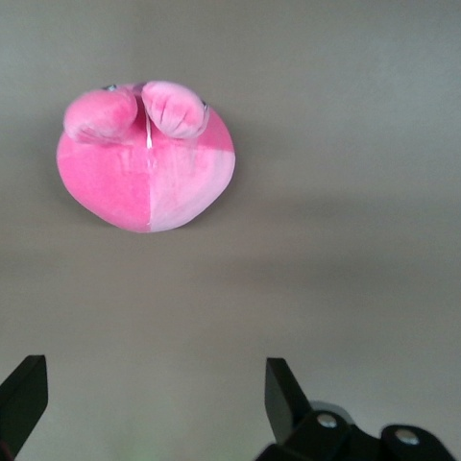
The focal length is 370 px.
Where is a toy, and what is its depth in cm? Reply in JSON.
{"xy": [145, 153], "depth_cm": 32.0}
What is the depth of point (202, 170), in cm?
35.3
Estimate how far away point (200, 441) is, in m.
0.604
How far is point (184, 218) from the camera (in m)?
0.396
